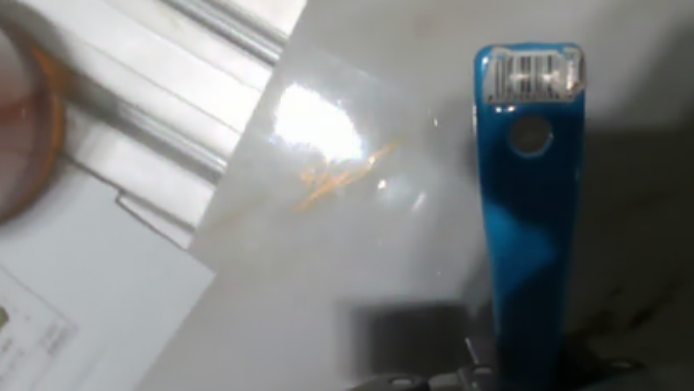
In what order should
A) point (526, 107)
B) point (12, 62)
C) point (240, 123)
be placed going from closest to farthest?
point (526, 107) < point (12, 62) < point (240, 123)

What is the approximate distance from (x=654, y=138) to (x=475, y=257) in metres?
0.07

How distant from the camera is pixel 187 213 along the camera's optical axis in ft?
0.88

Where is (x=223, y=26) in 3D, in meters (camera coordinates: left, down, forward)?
(0.042, -0.058, 0.264)

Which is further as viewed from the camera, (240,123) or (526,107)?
(240,123)

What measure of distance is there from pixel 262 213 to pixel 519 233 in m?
0.14

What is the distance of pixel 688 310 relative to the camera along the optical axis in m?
0.26

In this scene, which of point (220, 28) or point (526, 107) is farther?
point (220, 28)

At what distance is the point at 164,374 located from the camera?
0.27m

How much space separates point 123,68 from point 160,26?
19 mm

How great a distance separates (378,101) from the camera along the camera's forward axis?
0.26 metres

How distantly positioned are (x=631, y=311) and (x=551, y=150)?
0.496 feet

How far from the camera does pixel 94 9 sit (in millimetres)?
266

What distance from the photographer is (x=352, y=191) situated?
265 mm

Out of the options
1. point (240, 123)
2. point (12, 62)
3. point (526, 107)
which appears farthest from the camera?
point (240, 123)

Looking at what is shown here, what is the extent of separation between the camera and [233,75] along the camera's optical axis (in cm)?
26.5

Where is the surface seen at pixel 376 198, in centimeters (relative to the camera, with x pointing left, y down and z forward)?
(-1.0, 0.1, 26.4)

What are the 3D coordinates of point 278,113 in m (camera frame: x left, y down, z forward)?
(0.024, -0.028, 0.265)

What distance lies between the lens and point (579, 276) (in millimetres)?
262

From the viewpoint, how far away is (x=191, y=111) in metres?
0.27

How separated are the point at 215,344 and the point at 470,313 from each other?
8.9 cm

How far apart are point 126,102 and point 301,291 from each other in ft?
0.29

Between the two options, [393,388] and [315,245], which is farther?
[315,245]
